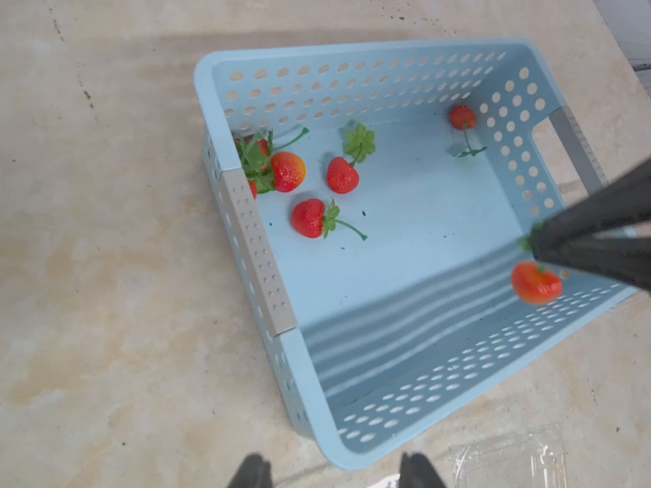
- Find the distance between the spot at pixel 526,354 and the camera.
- around 24.1 cm
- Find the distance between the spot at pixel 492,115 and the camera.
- around 37.4 cm
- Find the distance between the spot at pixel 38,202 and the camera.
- around 23.2 cm
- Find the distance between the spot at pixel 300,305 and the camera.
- around 27.7 cm
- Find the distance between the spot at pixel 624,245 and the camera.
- around 19.0 cm
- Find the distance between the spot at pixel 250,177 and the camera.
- around 27.2 cm
